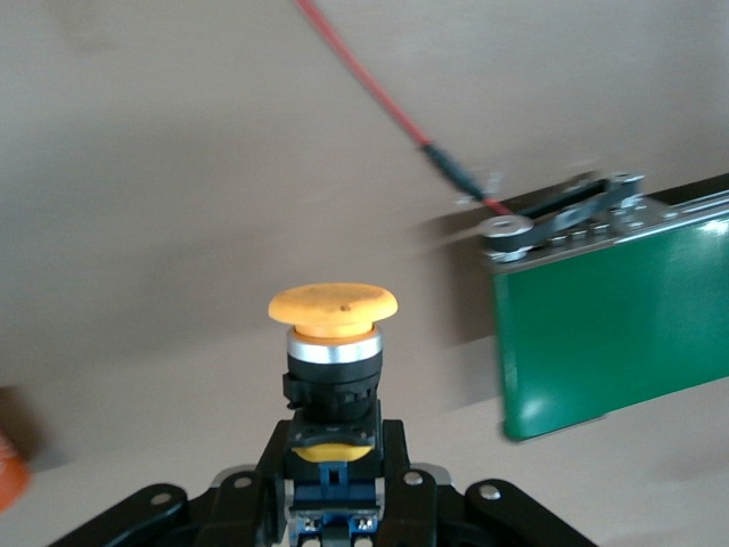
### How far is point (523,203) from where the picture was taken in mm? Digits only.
326

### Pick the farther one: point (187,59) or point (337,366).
point (187,59)

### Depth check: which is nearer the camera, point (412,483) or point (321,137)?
point (412,483)

